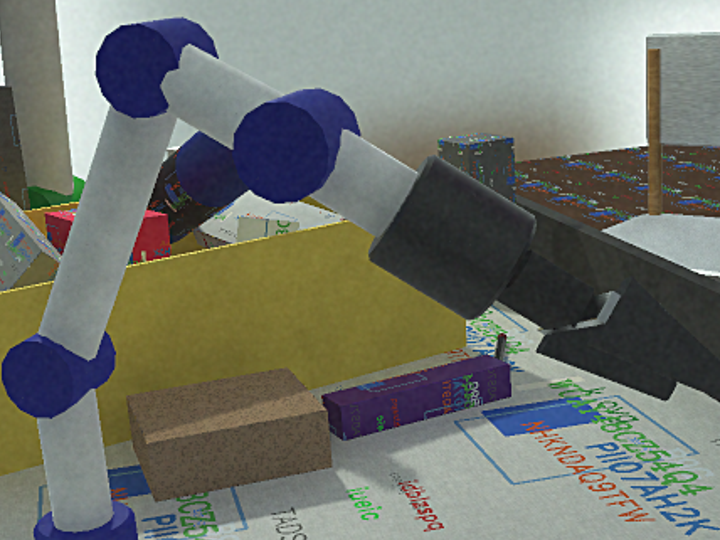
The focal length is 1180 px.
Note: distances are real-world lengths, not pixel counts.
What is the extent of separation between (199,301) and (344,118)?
0.484 meters

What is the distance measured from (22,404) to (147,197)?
180 millimetres

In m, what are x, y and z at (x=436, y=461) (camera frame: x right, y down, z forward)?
(0.067, 0.168, 1.036)

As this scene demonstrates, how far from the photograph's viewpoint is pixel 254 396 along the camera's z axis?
1074 mm

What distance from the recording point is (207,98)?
28.46 inches

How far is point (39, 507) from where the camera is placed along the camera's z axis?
1.000 metres

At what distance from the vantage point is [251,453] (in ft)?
3.319

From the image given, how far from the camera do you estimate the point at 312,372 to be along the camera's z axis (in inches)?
48.77

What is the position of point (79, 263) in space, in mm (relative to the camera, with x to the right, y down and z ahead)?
(-193, -5, 807)

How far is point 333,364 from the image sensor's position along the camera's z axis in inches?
49.28

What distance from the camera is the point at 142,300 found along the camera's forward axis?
44.14 inches

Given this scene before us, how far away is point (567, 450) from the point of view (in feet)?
3.418
